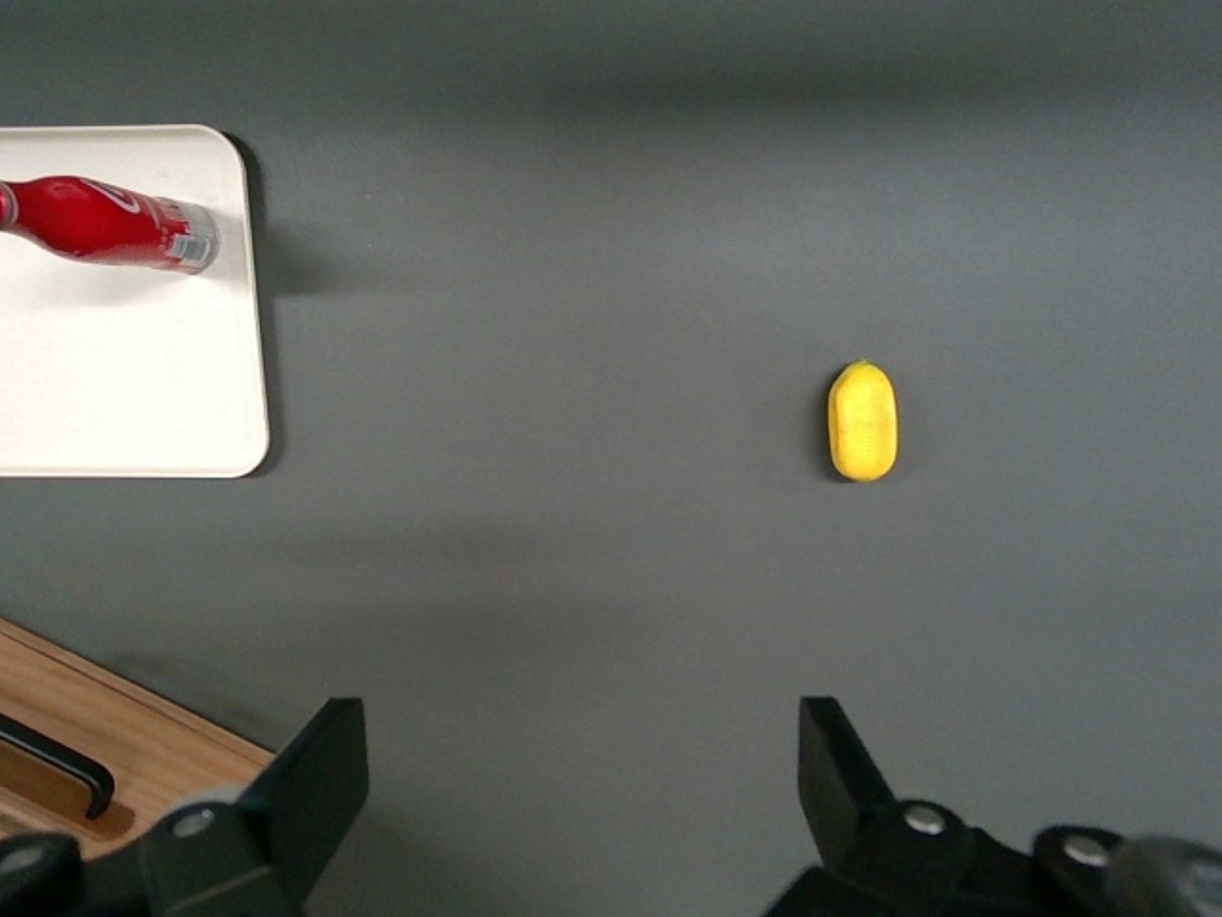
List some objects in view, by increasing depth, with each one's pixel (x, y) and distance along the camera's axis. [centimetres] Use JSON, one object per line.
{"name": "red bottle", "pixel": [69, 216], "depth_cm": 43.4}
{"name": "yellow toy fruit", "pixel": [862, 400], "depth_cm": 51.7}
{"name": "wooden box", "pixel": [157, 753], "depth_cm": 57.6}
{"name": "white tray", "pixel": [119, 371], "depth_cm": 58.1}

